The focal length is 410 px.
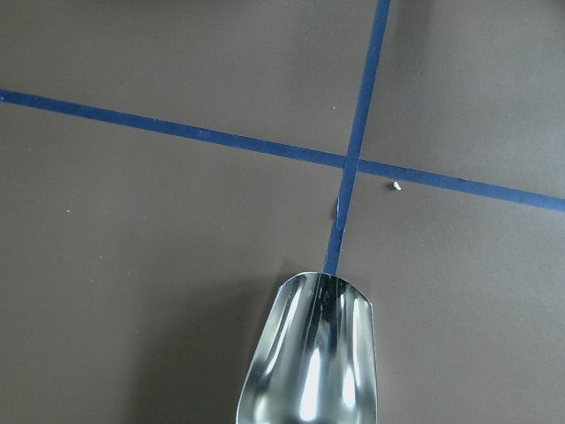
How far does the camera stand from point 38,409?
0.320 meters

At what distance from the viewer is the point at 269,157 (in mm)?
325

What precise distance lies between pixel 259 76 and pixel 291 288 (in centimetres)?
16.9

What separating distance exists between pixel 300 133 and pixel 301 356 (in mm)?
169

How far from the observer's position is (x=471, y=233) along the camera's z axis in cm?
32.0

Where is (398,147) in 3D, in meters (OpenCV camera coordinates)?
(0.091, -0.050, 0.324)

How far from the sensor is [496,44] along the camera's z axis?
0.325 metres

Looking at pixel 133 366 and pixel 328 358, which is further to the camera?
pixel 133 366

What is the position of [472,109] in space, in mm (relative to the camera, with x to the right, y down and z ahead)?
(150, -80, 324)

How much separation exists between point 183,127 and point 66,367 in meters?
0.210

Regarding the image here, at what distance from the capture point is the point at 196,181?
0.325 m

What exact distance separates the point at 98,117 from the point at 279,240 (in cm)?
17.6

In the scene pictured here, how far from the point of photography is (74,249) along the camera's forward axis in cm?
32.4

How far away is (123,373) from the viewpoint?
1.051 feet

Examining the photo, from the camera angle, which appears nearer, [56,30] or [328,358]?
[328,358]

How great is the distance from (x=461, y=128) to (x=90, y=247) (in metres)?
0.309

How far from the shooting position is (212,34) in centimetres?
32.9

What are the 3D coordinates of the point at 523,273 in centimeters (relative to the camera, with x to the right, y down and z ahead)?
(18.7, 4.9, 31.9)

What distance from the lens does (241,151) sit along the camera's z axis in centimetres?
32.6

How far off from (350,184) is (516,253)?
0.460 ft

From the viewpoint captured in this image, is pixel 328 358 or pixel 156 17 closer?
pixel 328 358
